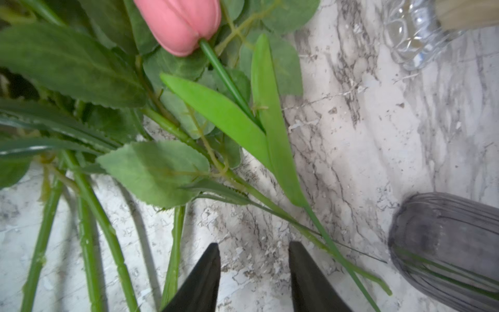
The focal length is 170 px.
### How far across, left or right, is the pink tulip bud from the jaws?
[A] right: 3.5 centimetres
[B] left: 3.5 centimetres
B

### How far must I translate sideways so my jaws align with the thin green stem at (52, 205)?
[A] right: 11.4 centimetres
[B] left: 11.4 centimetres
B

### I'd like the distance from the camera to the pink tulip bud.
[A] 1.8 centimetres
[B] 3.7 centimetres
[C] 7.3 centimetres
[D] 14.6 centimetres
C

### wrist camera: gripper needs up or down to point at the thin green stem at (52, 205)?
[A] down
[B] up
B

